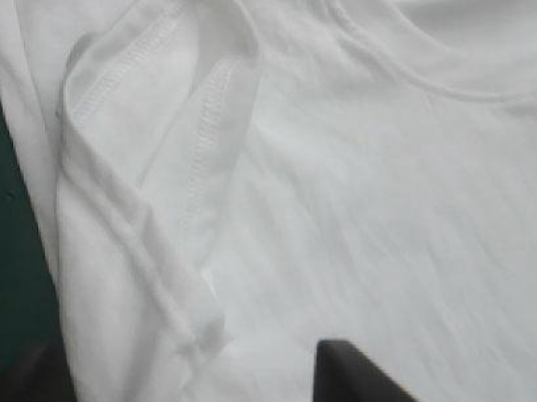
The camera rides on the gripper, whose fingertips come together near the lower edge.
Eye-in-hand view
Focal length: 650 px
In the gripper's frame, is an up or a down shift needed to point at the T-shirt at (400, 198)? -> down
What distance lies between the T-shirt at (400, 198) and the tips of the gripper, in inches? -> 7.8
